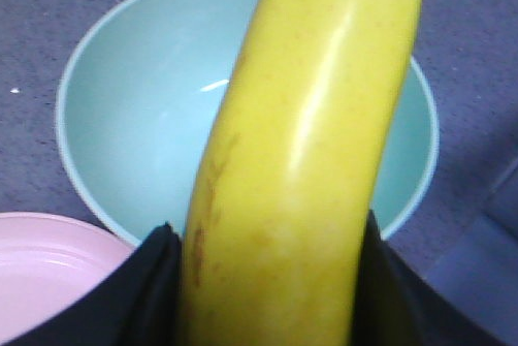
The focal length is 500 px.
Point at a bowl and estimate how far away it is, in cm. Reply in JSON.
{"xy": [144, 82], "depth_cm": 32.3}
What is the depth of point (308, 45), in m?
0.101
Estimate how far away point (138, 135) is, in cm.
32.1
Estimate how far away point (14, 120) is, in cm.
34.7
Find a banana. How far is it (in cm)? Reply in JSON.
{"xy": [285, 183], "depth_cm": 9.7}
